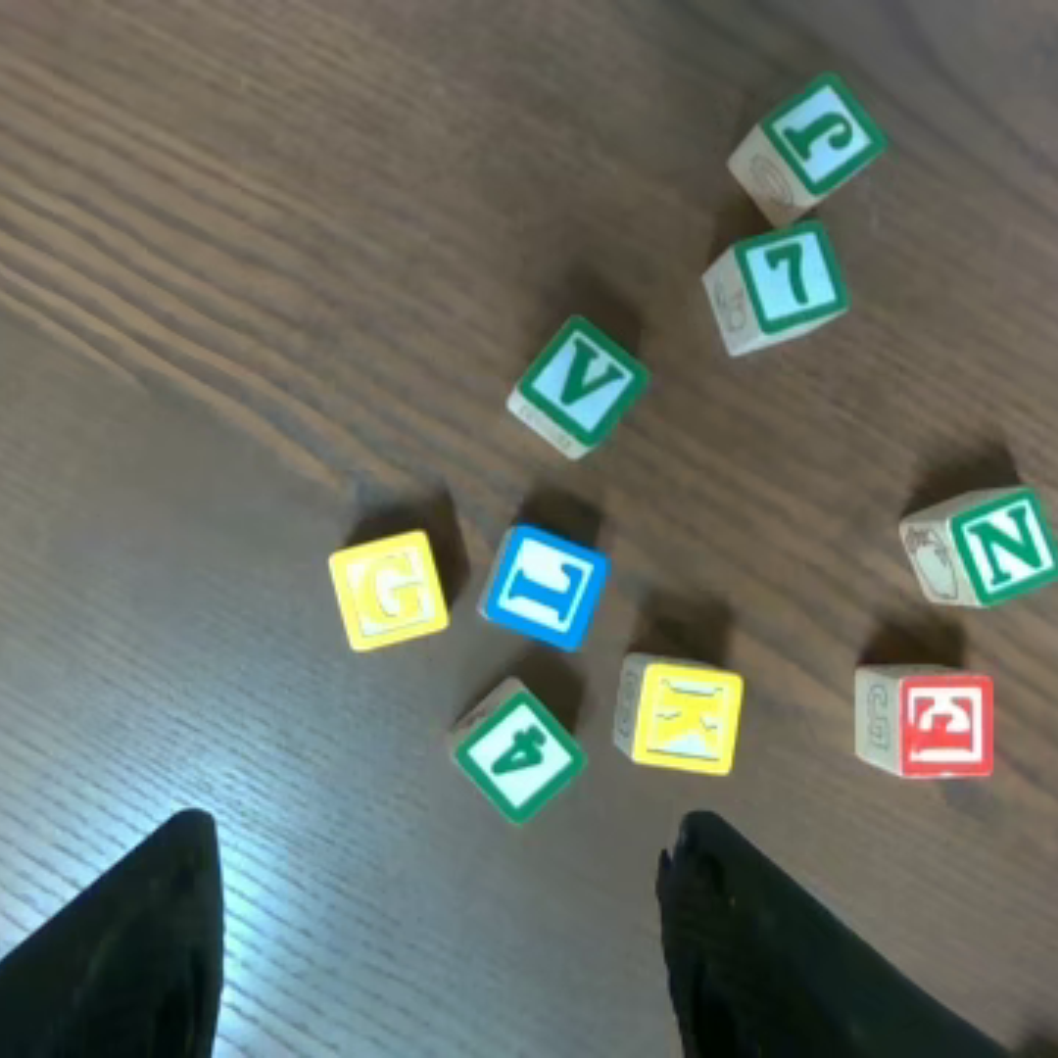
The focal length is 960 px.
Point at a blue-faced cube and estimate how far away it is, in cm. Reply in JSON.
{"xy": [551, 571], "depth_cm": 28.5}
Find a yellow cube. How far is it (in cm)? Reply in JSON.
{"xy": [386, 586], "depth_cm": 28.3}
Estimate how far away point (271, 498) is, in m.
0.313
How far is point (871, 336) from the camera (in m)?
0.320
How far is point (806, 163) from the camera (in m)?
0.290
